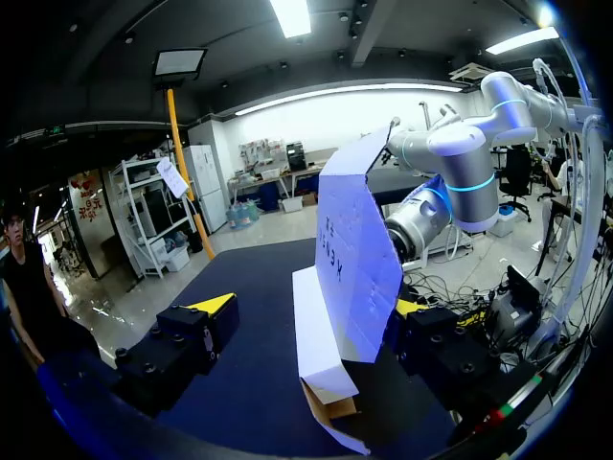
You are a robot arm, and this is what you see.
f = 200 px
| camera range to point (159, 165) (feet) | 2.9 |
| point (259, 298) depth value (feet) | 1.6 |
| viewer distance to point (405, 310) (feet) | 0.3 |
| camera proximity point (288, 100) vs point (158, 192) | point (158, 192) |
